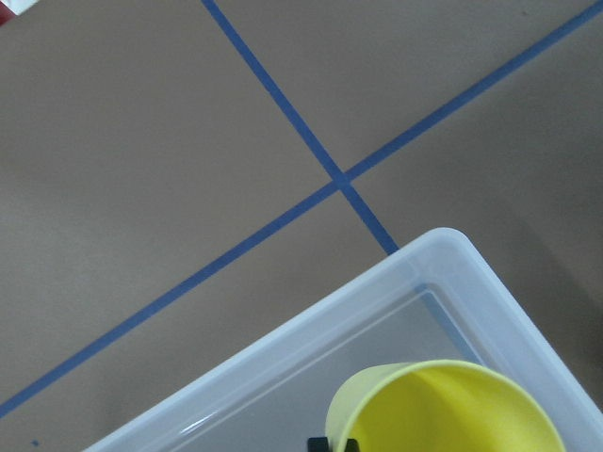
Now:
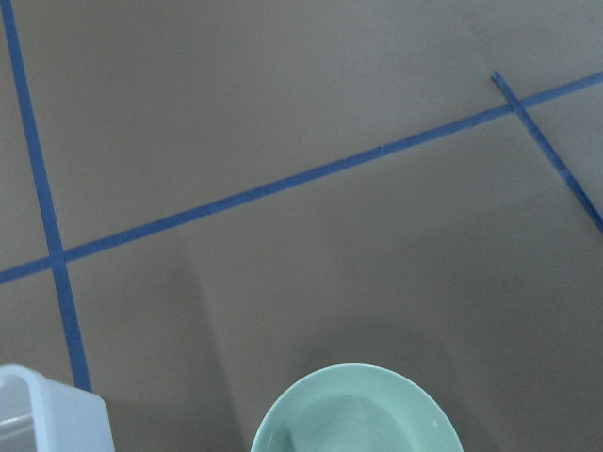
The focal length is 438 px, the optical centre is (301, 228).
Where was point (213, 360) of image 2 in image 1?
[516, 228]
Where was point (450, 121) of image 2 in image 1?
out of view
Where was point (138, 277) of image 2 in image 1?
[414, 177]
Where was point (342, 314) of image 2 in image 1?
out of view
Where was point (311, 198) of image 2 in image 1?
[551, 62]
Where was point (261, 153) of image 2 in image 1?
[483, 37]
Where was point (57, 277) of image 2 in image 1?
[343, 195]
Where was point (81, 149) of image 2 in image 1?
[313, 84]
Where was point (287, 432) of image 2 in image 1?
out of view
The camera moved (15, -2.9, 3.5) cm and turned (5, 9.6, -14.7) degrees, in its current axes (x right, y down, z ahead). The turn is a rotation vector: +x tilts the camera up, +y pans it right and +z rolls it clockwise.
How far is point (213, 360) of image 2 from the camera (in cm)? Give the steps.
Match in image 1: (516, 228)
Lens distortion: small
Corrected for the turn = (516, 228) rotated by (-5, -9.6, 14.7) degrees = (422, 307)
Shift in x = 422 - 213 = 209 px
Pixels from centre = 422 - 301 = 121 px
Depth = (focal length · move right - pixels from centre · move ahead) / shift = (438 · 15 - 121 · 3.5) / 209 = (6570 - 423.5) / 209 = 6146.5 / 209 = 29.4 cm
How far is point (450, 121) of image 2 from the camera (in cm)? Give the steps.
Match in image 1: out of view, so can't triangulate
Estimated depth ≈ 37.6 cm
